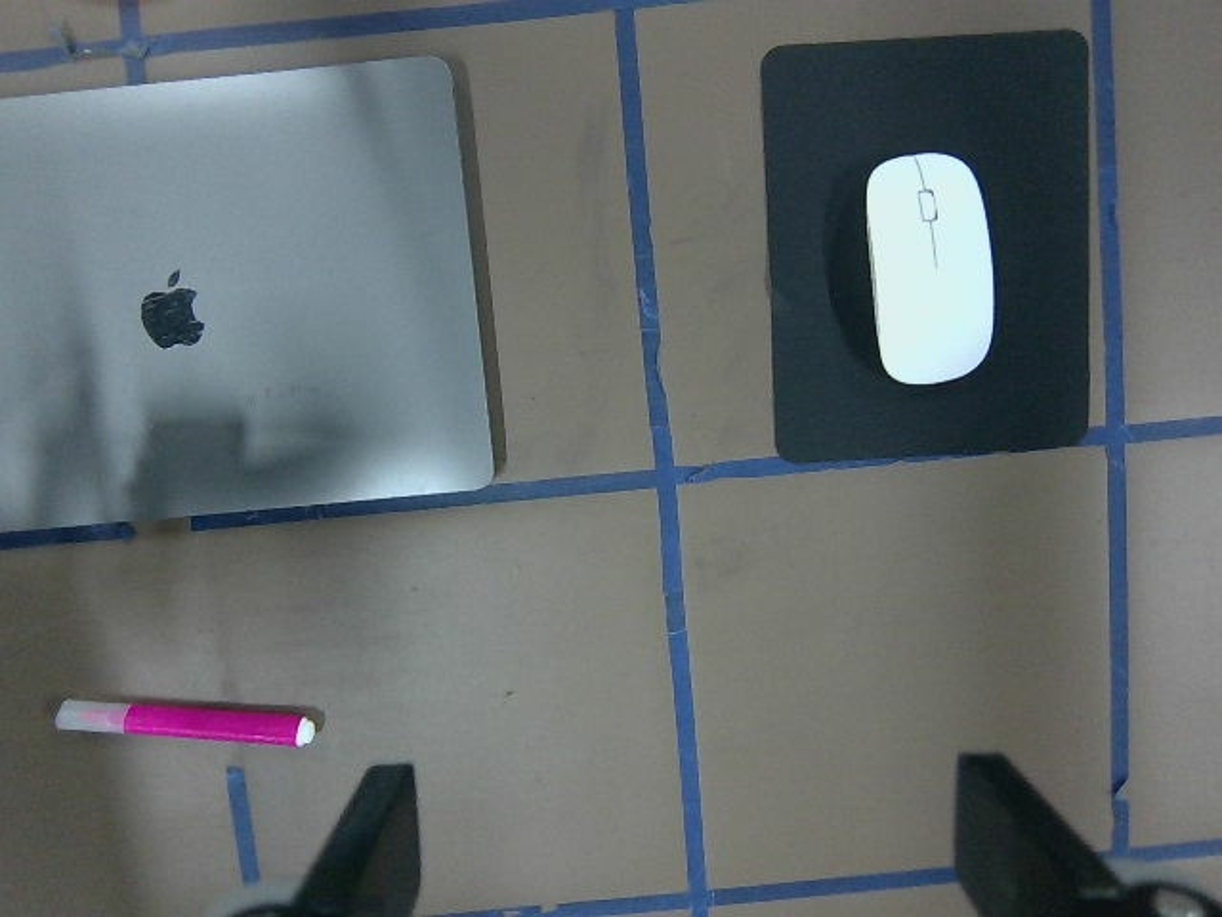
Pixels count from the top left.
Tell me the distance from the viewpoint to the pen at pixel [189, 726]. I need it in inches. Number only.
18.5
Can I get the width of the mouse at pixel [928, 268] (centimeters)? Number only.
5.9
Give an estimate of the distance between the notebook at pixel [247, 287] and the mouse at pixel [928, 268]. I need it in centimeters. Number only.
33.5
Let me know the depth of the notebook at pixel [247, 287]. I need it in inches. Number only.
17.5
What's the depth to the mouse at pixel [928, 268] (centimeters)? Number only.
42.7
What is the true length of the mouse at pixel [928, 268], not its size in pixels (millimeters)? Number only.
111
